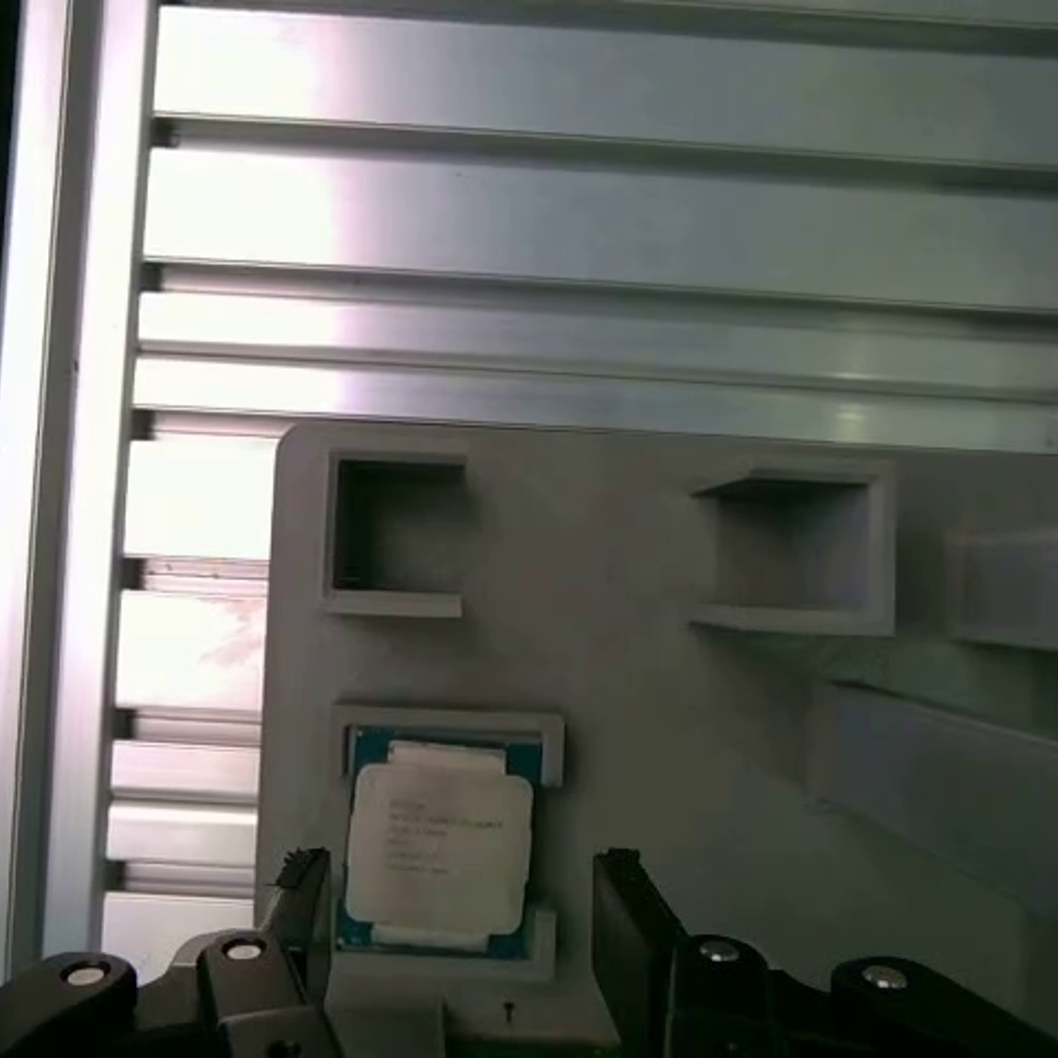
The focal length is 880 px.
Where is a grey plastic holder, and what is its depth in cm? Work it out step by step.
Location: (1037, 589)
Endpoints: (1032, 530), (1032, 646)
Size in pixels = 646 - 530 = 116 px
Physical size ≈ 2.7 cm
Distance from the camera = focal length * physical size / size in pixels = 880 * 2.7 / 116 = 20.5 cm
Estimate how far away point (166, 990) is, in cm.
10.8
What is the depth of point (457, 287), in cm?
23.6
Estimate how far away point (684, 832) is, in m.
0.23
